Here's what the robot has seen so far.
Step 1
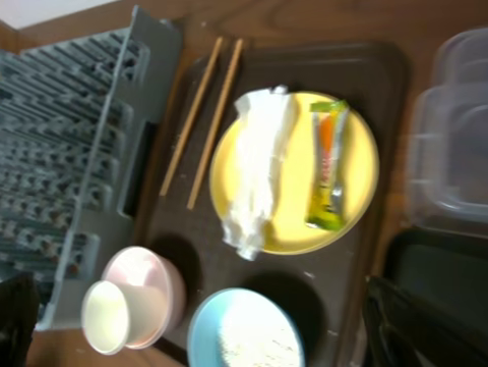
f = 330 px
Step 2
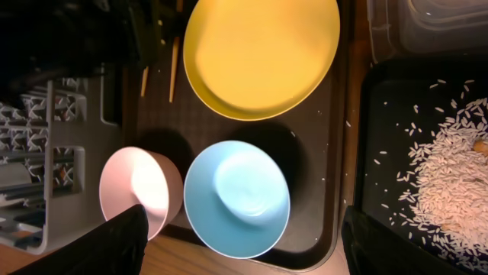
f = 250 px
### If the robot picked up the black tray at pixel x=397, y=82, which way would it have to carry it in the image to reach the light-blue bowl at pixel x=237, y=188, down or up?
down

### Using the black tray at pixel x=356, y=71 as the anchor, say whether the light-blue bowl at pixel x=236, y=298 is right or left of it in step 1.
left

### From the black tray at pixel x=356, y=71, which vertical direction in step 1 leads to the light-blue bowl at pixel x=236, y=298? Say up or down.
down

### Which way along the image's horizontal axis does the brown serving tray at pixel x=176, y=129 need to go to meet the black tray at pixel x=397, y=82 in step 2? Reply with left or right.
right

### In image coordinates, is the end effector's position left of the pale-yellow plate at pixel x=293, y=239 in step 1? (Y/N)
Y

